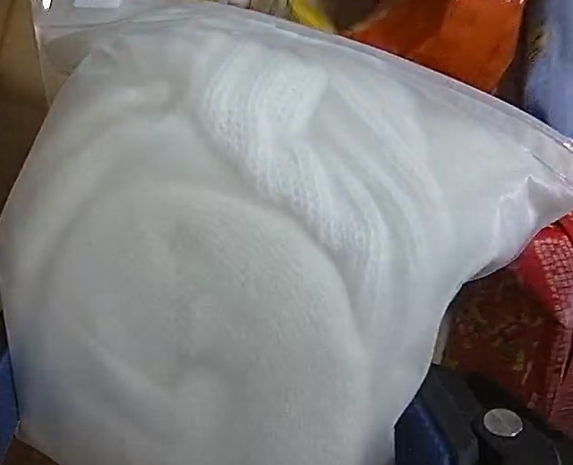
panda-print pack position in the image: No panda-print pack in this image.
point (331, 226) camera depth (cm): 8.9
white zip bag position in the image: (235, 264)
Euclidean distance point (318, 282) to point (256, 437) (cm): 3.0
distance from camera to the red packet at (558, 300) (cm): 13.2
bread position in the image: Not in this picture.
